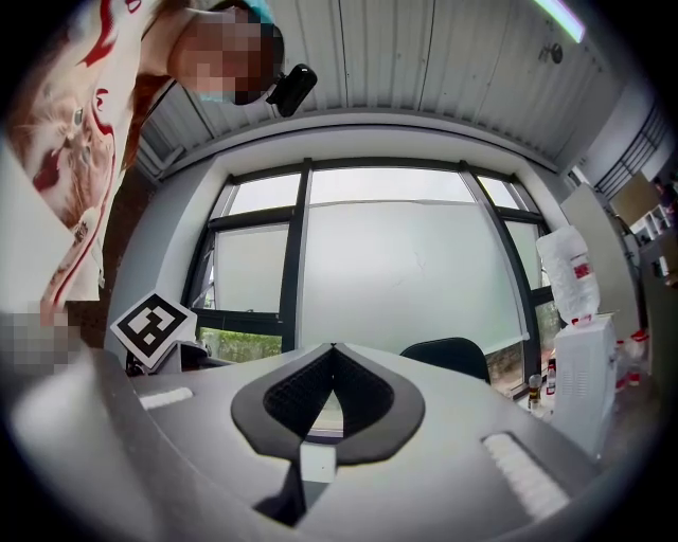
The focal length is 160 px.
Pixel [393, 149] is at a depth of 128.0 cm.
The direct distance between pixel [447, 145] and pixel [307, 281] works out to 178.7 cm.
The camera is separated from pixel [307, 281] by 100.6 cm.
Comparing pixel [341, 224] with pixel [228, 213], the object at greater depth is pixel [228, 213].
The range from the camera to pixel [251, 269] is 111.1 cm.
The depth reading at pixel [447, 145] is 114.5 cm.
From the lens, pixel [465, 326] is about 80.3 cm away.
